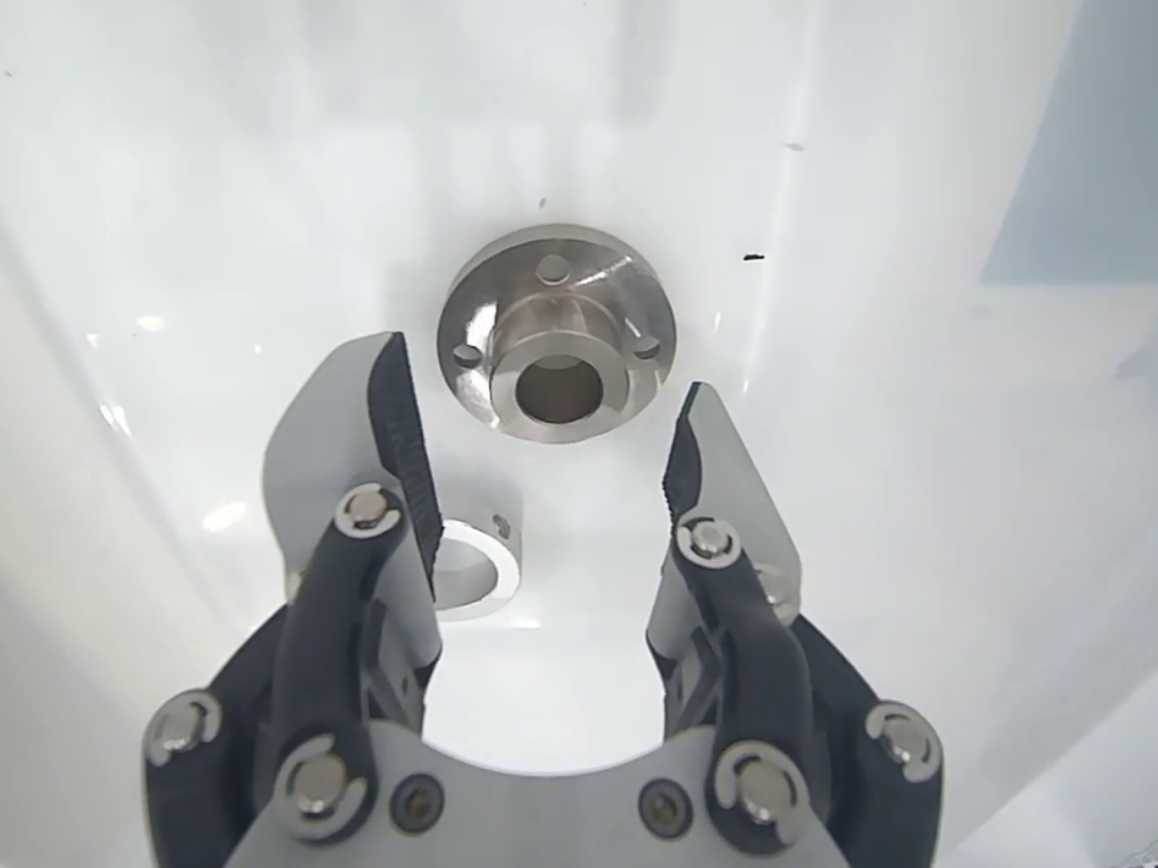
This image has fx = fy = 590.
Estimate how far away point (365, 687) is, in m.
0.068
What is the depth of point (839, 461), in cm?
17.2
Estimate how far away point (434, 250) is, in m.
0.132
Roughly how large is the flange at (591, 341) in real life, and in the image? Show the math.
Real size ~ 5.2 cm
Endpoints: (444, 305), (671, 362)
Size in the image = sqrt((671 - 444)**2 + (362 - 305)**2) = 234 px
